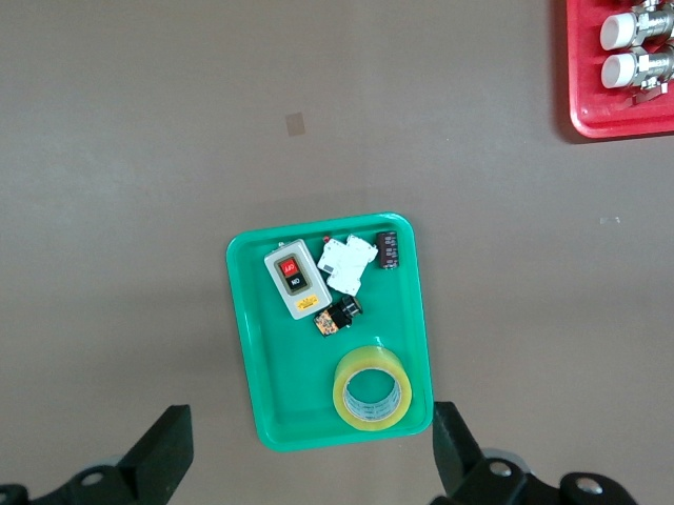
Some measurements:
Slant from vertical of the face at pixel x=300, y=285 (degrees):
84°
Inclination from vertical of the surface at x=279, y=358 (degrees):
89°
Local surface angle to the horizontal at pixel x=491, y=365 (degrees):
0°
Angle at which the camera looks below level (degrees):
83°
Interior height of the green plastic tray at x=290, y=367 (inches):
1.1 inches
